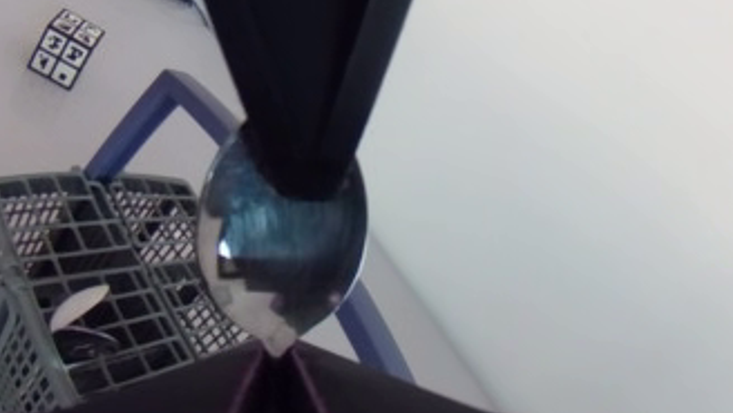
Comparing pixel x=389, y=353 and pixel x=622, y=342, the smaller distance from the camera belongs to pixel x=389, y=353.
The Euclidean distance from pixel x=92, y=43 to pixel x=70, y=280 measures 37.3 centimetres.
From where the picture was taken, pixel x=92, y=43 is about 47.4 centimetres away.
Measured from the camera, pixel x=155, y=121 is 24.4 centimetres away.
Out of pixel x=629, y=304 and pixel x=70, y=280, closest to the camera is pixel x=70, y=280.
